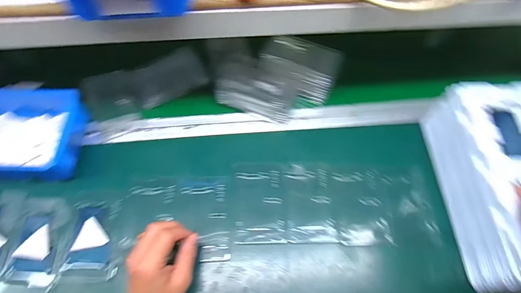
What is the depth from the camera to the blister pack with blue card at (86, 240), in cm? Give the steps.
Edges: (89, 206), (89, 282)
Real size across the view ~ 10.8 cm
Size in pixels = 282 - 206 = 76 px
Focal length ~ 310 px
Depth = focal length * real size / size in pixels = 310 * 10.8 / 76 = 44.1 cm
